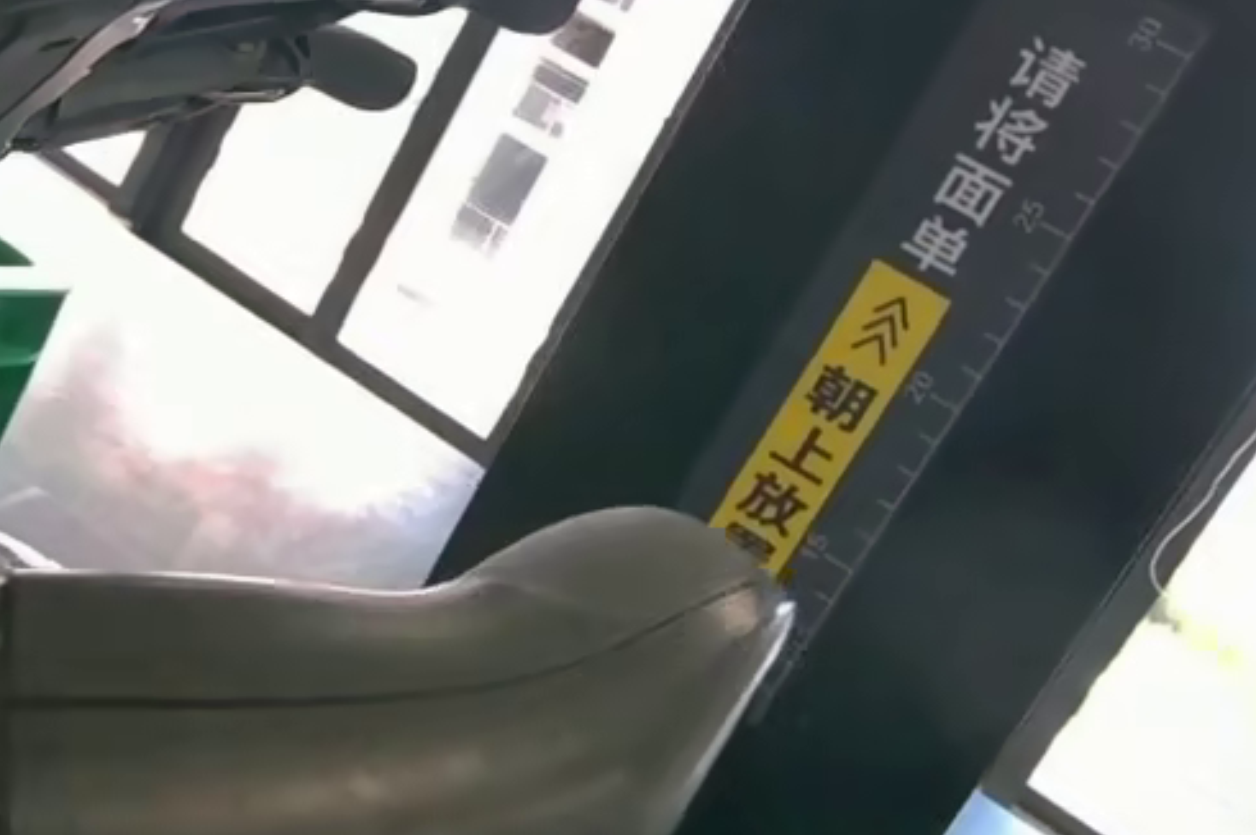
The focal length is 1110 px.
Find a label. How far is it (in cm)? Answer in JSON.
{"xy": [921, 324], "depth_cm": 18.2}
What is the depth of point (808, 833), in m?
0.188
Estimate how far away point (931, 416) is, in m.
0.181
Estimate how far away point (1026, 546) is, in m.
0.175
